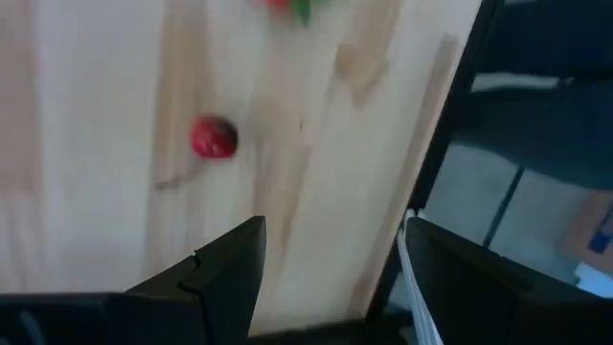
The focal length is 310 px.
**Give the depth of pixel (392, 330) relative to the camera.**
28.5 centimetres

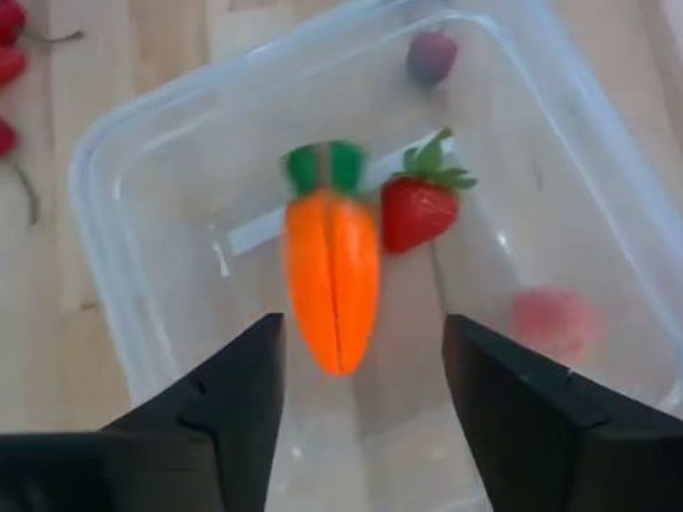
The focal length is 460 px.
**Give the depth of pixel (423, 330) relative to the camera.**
20.1 centimetres

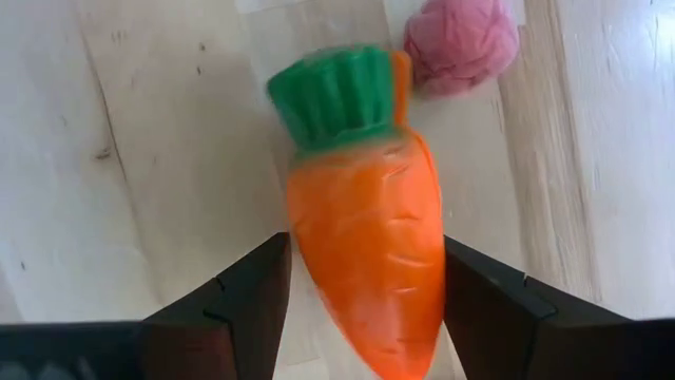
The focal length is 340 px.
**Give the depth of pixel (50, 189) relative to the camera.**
10.2 centimetres

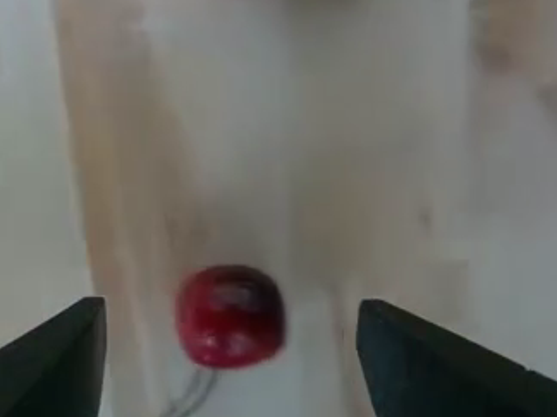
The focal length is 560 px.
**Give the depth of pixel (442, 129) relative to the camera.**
14.3 centimetres

